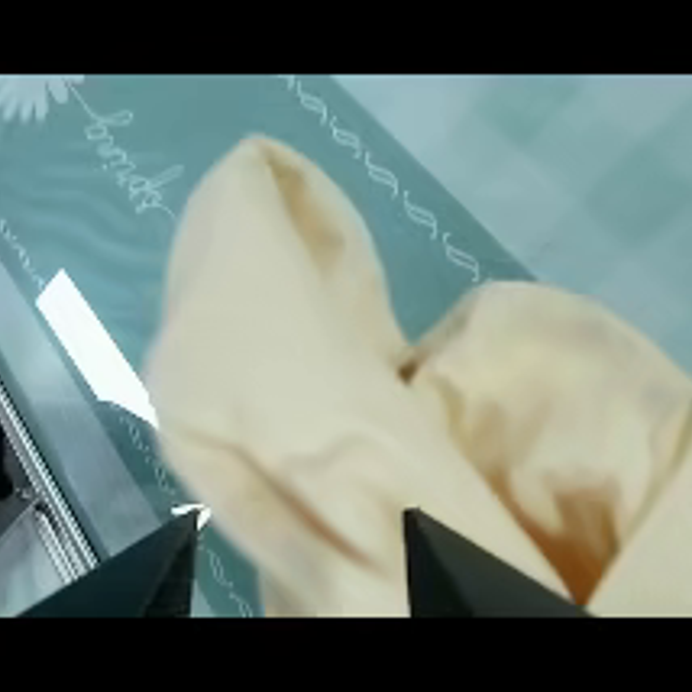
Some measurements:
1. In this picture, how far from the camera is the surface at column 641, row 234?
roughly 13.7 inches
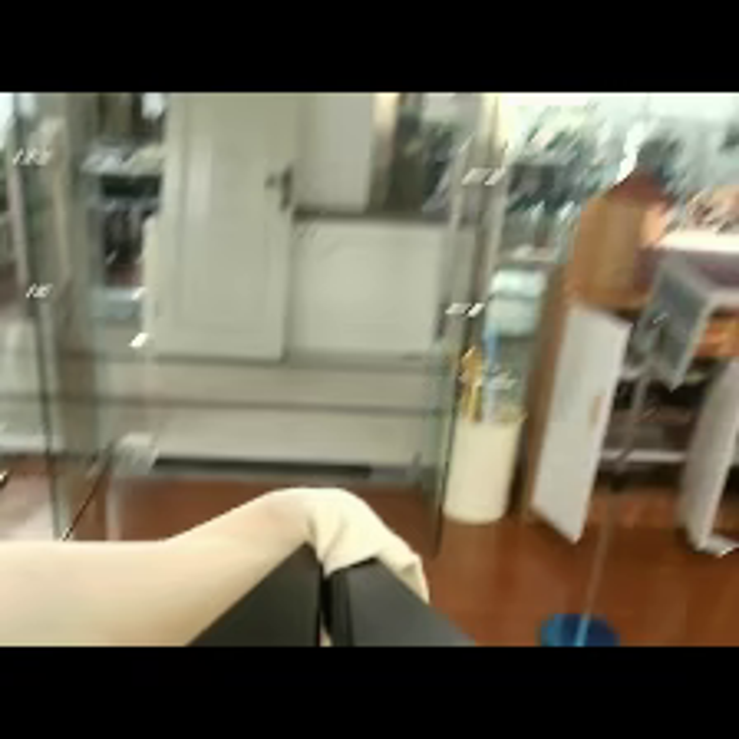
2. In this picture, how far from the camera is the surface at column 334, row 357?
roughly 106.8 inches
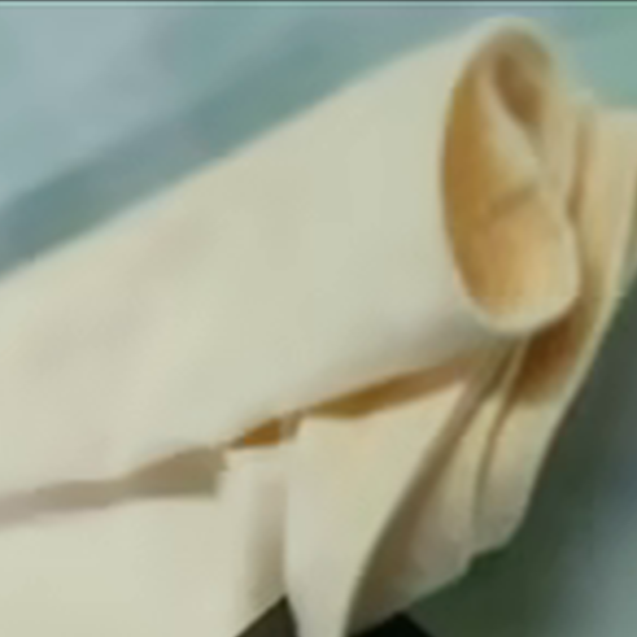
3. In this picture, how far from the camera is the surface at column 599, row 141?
roughly 5.1 inches
